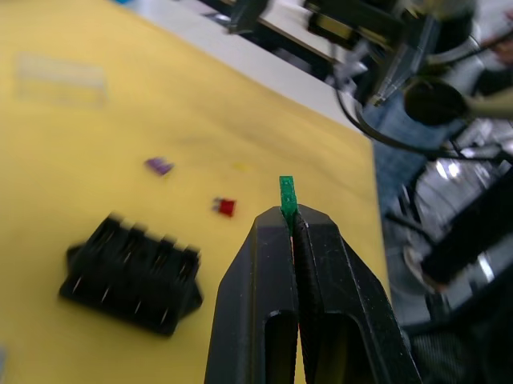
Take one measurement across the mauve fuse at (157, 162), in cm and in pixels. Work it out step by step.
True size ≈ 2.1 cm
Edge pixels: (151, 158), (169, 172)
Apparent size = √((169 - 151)² + (172 - 158)²) = 23 px
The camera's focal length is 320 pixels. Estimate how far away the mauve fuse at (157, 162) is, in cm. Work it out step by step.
Depth = focal length × true size / apparent size = 320 × 2.1 / 23 = 29.2 cm
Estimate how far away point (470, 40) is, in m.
0.262
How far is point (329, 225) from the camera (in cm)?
7.8
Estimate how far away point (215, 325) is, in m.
0.060
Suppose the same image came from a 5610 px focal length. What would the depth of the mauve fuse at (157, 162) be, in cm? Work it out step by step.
Depth = focal length × true size / apparent size = 5610 × 2.1 / 23 = 512.2 cm
